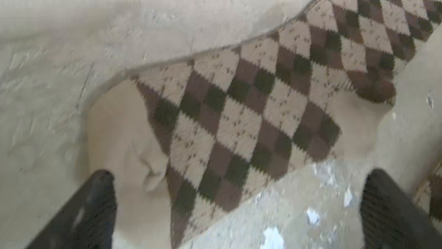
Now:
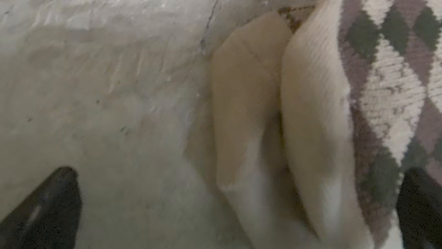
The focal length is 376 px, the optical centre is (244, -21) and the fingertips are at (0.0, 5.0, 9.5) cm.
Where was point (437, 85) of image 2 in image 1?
[225, 132]
